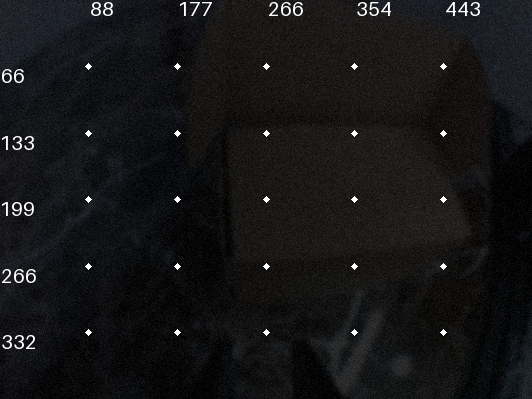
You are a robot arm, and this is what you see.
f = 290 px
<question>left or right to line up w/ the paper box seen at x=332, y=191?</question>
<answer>Right</answer>
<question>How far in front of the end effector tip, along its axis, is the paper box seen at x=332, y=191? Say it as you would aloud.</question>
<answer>Four centimetres</answer>
